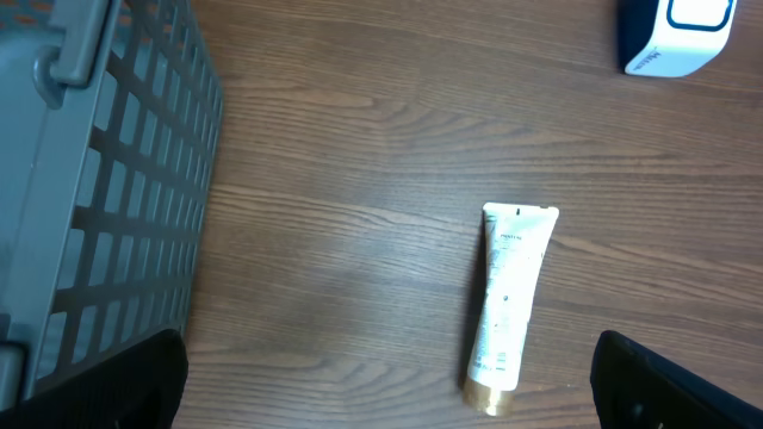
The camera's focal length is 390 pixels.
- side offset the tube at (518, 224): Right: 0.138 m.
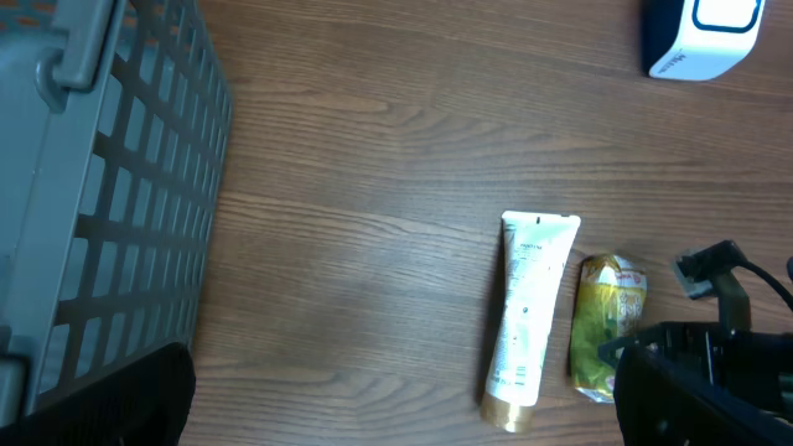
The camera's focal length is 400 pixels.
- side offset the tube at (538, 233): Right: 0.139 m.
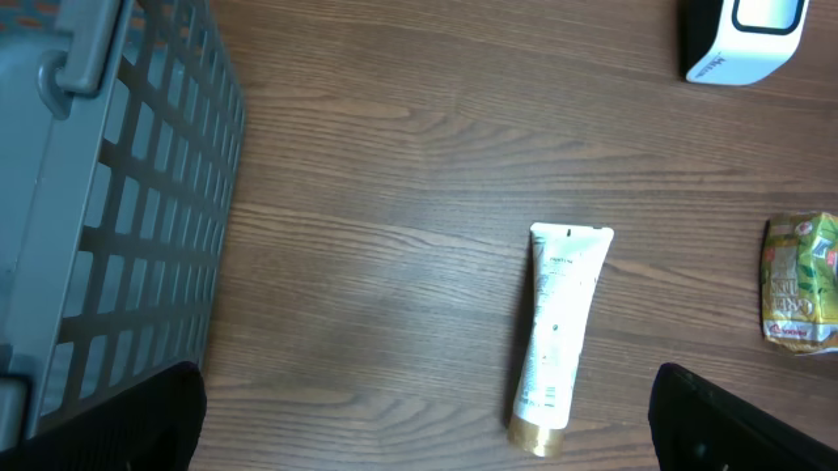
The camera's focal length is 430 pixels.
- side offset the tube at (568, 246): Right: 0.139 m.
